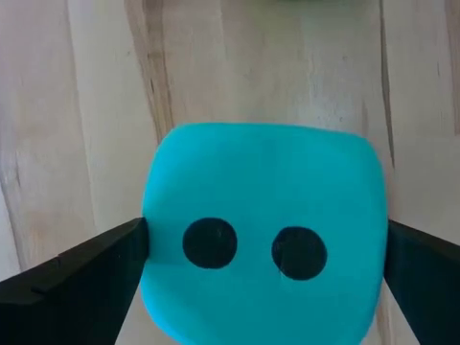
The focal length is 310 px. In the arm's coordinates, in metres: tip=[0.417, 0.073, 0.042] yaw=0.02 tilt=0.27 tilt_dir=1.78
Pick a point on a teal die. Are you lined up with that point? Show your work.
Teal die: pixel (262, 251)
Going straight down, the gripper lands at: (262, 228)
Offset right in the image ≈ 0.001 m
Offset up in the image ≈ -0.008 m
Image right, in the arm's axes = (cos(yaw), sin(yaw)) = (cos(0.02), sin(0.02)) = (1.000, 0.020)
Image up, in the arm's axes = (-sin(yaw), cos(yaw)) = (-0.020, 1.000)
Move = offset right × image right + offset up × image up = 0.001 × (1.000, 0.020) + (-0.008) × (-0.020, 1.000) = (0.001, -0.008) m
New position = tip + move = (0.417, 0.073) + (0.001, -0.008) = (0.418, 0.065) m
Length of the move = √(0.001² + (-0.008)²) = 0.008 m
Lined up (within 0.02 m)? 0.008 < 0.02, so yes
